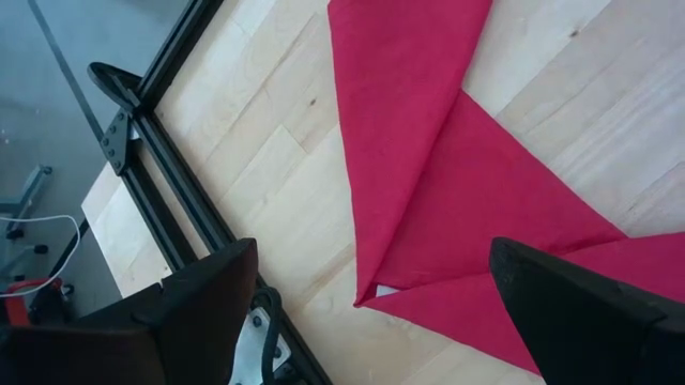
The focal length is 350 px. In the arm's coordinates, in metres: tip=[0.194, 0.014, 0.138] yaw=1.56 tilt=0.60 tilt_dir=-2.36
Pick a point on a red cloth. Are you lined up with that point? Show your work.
Red cloth: at (453, 187)
Spot straight below the gripper: (453, 235)
Offset right in the image ≈ 0.001 m
Offset up in the image ≈ 0.033 m
Image right, in the arm's axes = (cos(yaw), sin(yaw)) = (cos(1.56), sin(1.56)) = (0.011, 1.000)
Image up, in the arm's axes = (-sin(yaw), cos(yaw)) = (-1.000, 0.011)
Move = offset right · image right + offset up · image up = 0.001 · (0.011, 1.000) + 0.033 · (-1.000, 0.011) = (-0.033, 0.001) m
New position = tip + move = (0.194, 0.014) + (-0.033, 0.001) = (0.161, 0.015) m
Length of the move = √((-0.033)² + 0.001²) = 0.033 m
Lined up (within 0.02 m)? 0.033 ≥ 0.02, so no
